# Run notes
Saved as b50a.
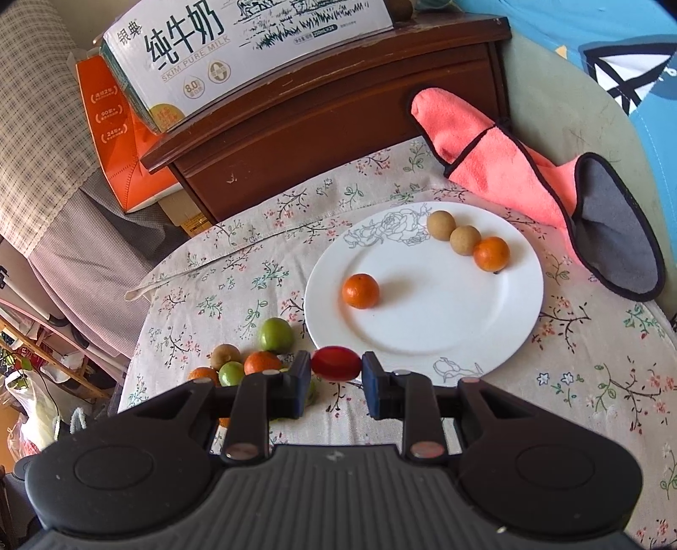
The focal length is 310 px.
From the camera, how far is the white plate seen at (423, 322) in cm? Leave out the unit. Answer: 23.6
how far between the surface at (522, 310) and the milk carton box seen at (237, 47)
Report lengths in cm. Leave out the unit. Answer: 41.5
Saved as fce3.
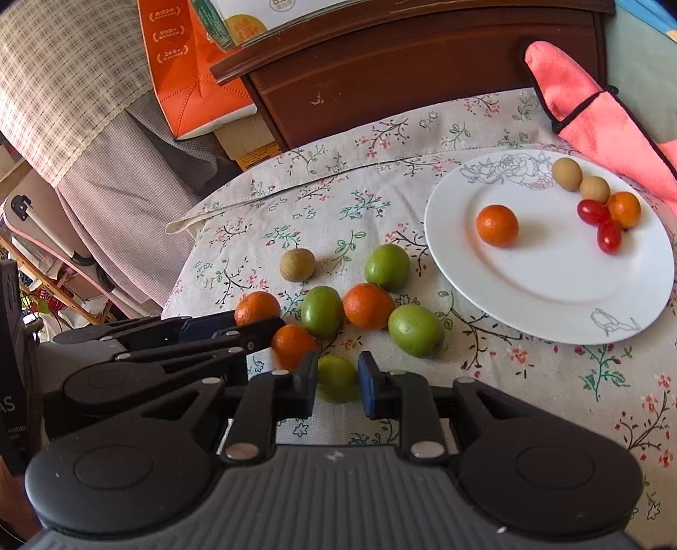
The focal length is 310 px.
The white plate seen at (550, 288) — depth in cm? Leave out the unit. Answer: 16.3
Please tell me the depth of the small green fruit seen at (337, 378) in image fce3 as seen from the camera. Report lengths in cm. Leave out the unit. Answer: 13.6
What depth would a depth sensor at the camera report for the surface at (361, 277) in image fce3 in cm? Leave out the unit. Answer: 22.9
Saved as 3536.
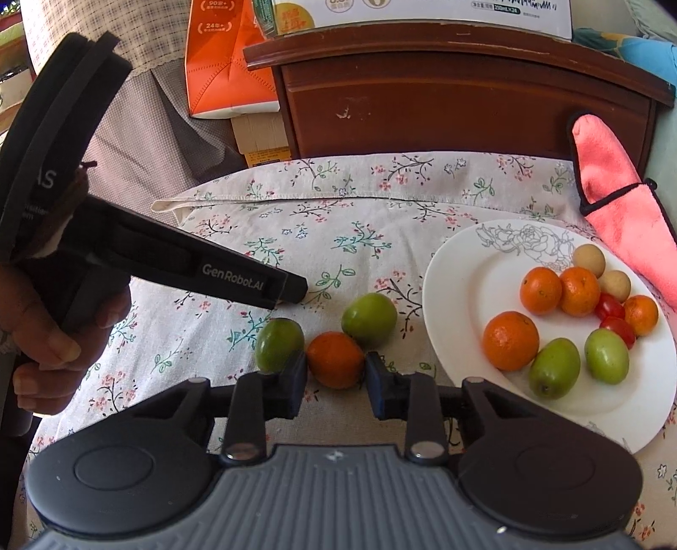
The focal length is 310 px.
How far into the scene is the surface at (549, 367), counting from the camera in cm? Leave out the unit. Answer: 12.4
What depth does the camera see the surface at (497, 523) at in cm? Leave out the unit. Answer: 3.5
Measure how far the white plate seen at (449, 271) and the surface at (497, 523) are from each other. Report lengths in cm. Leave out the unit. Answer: 17.8
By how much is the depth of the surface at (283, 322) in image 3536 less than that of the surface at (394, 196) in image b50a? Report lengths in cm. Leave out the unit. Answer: 18.4
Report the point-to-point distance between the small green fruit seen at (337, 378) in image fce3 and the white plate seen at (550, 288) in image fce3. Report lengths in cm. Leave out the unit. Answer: 14.2
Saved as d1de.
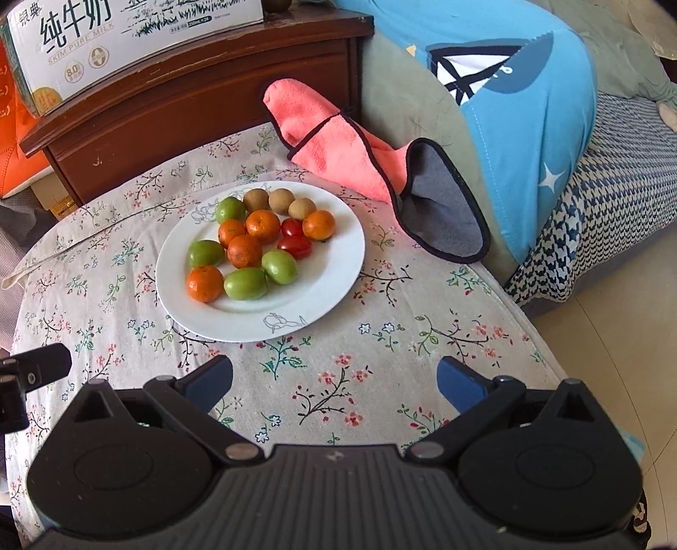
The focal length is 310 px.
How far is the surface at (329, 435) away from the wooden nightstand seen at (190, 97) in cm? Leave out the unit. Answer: 39.6
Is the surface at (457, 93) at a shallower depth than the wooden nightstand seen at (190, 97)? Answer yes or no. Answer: Yes
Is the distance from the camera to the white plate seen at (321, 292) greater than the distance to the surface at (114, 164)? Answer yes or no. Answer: No
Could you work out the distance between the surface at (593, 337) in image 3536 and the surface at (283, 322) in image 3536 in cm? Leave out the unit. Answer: 18.3
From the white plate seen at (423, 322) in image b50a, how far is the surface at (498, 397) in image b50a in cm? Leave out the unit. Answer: 16.2
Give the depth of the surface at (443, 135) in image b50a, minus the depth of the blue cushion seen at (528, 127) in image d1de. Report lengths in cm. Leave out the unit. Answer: 14.4
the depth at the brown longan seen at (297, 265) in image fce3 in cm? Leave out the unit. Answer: 24.0
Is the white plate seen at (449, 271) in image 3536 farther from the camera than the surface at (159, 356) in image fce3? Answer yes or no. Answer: Yes
